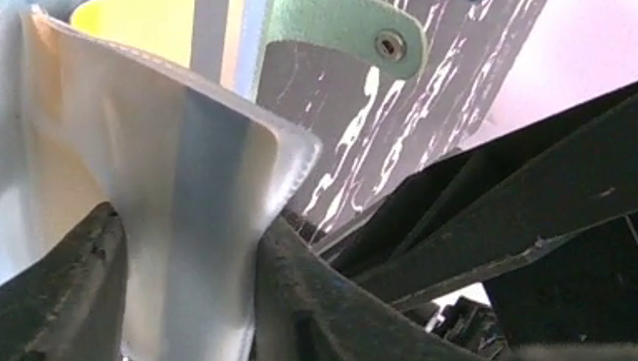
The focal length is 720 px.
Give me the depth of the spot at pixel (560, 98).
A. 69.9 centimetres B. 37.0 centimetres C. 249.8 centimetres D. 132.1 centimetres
A
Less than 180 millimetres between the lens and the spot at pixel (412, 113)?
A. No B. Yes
A
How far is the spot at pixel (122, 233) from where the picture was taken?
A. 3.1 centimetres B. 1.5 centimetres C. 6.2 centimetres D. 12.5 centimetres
D
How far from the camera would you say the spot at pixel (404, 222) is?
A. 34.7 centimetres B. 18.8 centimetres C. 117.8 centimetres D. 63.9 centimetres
B
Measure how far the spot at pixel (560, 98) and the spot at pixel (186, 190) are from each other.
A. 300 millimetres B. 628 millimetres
B
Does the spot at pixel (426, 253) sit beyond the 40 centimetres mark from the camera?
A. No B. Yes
A
